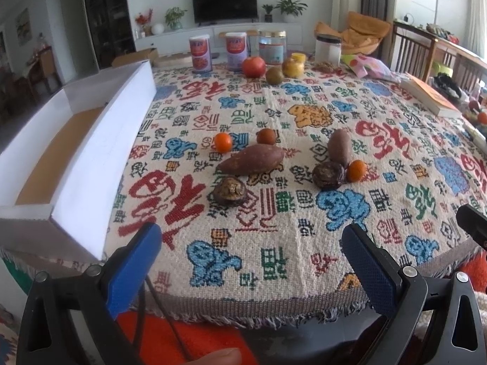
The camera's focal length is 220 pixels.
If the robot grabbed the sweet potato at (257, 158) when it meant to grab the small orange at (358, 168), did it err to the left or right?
Left.

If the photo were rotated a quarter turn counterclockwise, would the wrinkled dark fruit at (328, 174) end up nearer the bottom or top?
Top.

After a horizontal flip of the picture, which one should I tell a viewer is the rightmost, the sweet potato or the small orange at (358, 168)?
The sweet potato.

